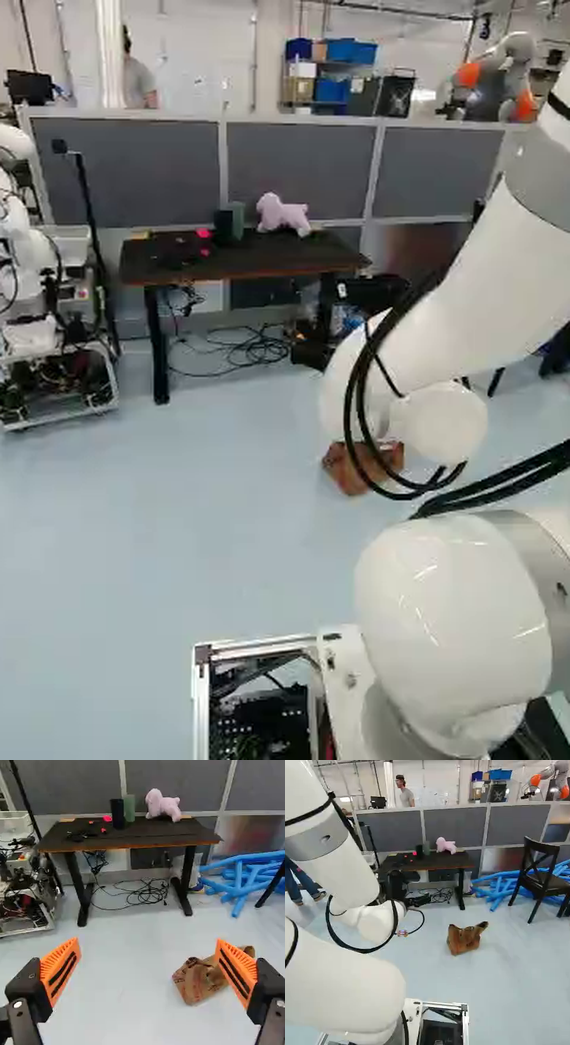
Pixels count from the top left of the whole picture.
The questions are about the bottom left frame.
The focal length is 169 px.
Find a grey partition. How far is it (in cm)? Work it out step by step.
Position in the image: (176, 773)
Edges: (125, 768), (227, 774)
Size in pixels = sqrt((227 - 125)**2 + (774 - 768)**2) = 102 px
Physical size ~ 74.6 cm
Depth = focal length * physical size / size in pixels = 169 * 74.6 / 102 = 123.6 cm
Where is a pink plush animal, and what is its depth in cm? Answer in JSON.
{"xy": [163, 805], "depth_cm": 122.2}
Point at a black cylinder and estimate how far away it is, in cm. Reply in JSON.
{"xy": [118, 814], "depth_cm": 108.5}
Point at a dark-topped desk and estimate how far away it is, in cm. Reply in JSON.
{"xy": [128, 837], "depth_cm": 101.3}
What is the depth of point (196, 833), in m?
1.08
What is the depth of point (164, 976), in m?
1.03
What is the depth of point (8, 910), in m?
1.13
